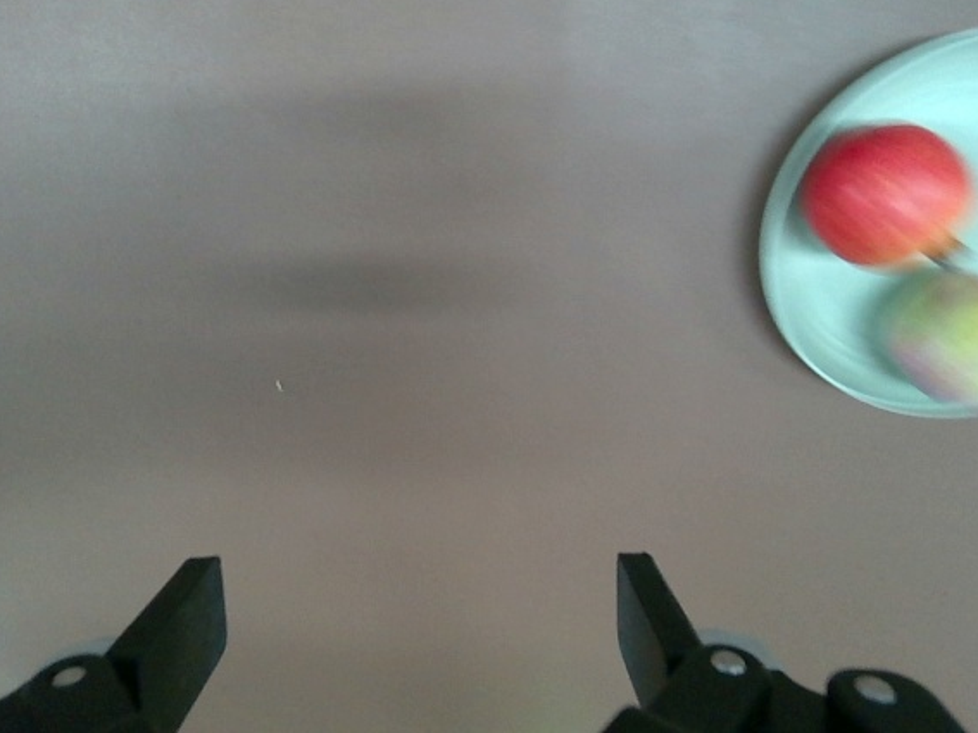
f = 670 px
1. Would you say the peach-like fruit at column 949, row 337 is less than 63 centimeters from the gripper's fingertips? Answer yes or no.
Yes.
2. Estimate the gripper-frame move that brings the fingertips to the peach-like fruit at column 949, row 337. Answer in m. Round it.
0.28 meters to the right; 0.03 meters up; 0.20 meters forward.
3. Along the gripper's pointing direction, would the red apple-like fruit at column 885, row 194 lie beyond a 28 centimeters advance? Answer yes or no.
No.
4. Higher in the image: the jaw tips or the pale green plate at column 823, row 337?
The pale green plate at column 823, row 337.
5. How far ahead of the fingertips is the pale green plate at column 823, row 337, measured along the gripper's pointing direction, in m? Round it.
Approximately 0.26 meters.
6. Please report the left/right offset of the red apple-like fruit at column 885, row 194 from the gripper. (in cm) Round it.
23 centimeters to the right.
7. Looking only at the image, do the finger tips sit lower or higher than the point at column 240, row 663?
Higher.
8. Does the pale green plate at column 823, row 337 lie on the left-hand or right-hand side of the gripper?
Right.
